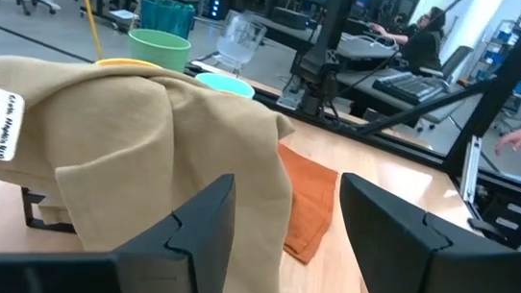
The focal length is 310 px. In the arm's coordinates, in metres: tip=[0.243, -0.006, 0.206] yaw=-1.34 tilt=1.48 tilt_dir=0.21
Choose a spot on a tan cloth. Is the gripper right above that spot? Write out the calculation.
Tan cloth: pixel (134, 142)
Going straight down, the gripper lands: below the image
Error right in the image ~ -0.089 m
Error up in the image ~ 0.111 m
Image right, in the arm's axes = (cos(yaw), sin(yaw)) = (cos(-1.34), sin(-1.34)) = (0.229, -0.973)
Image up, in the arm's axes = (-sin(yaw), cos(yaw)) = (0.973, 0.229)
Move = error right * image right + error up * image up = -0.089 * (0.229, -0.973) + 0.111 * (0.973, 0.229) = (0.088, 0.112) m
Goal = tip + move = (0.243, -0.006) + (0.088, 0.112) = (0.331, 0.106) m
Length of the move = sqrt(0.088**2 + 0.112**2) = 0.142 m
Lined up (within 0.02 m)? 0.142 >= 0.02, so no
